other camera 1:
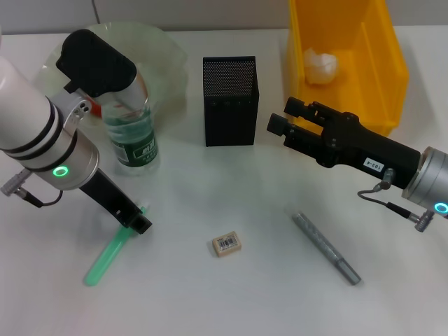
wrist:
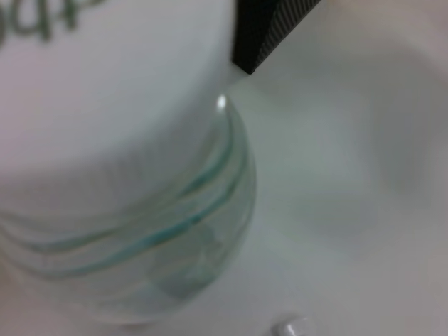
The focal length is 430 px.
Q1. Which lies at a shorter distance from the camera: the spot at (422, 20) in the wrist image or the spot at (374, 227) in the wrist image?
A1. the spot at (374, 227) in the wrist image

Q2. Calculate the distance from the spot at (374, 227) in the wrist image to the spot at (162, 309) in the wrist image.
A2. 11.0cm

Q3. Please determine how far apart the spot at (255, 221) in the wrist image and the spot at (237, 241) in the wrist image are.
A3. 1.3cm

